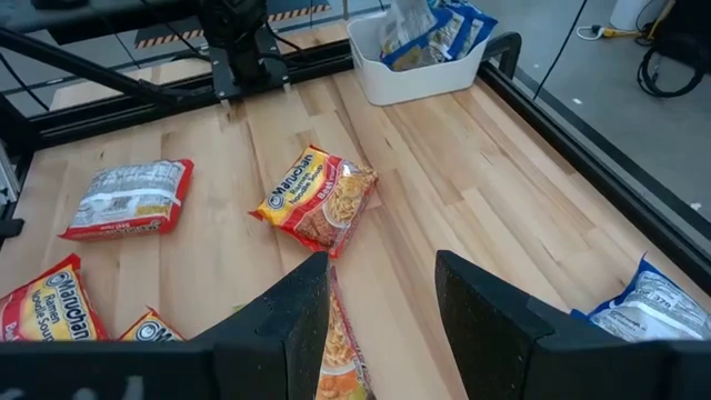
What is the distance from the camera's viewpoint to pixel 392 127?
53.6 cm

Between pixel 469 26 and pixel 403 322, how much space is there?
0.428 metres

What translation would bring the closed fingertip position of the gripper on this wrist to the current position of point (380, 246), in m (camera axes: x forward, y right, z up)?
(0.300, 0.021, -0.031)

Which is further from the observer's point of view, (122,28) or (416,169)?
(122,28)

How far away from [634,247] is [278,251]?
1.294 feet

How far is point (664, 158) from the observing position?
5.184 ft

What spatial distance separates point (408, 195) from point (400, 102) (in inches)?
7.44

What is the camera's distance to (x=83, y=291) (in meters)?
0.375

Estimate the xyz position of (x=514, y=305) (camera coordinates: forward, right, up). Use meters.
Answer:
(0.070, 0.032, -0.020)

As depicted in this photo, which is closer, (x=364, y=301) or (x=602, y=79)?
(x=364, y=301)

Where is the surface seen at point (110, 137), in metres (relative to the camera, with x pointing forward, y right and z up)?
(0.573, -0.391, 0.105)

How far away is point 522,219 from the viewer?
41.8 cm

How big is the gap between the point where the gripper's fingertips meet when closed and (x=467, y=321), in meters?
0.031

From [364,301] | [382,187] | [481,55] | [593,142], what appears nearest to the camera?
[364,301]

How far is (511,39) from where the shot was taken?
1.952 feet

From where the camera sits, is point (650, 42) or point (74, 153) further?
point (650, 42)

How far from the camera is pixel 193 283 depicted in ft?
1.297

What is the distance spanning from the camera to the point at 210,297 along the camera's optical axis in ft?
1.259

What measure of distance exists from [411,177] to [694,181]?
1.694 meters

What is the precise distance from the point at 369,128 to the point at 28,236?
47.7cm

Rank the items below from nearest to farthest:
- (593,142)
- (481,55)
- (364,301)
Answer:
(364,301) → (481,55) → (593,142)

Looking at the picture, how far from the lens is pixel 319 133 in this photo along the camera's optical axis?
1.770ft

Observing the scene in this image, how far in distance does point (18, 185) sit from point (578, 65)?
8.228 ft

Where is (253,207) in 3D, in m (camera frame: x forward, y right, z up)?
(0.460, -0.127, -0.006)

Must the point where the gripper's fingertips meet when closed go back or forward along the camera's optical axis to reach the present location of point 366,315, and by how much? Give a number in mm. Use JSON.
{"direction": "forward", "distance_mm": 250}

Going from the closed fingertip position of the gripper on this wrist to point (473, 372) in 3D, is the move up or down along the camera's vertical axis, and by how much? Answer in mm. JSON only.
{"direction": "down", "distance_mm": 20}

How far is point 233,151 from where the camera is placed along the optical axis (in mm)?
529
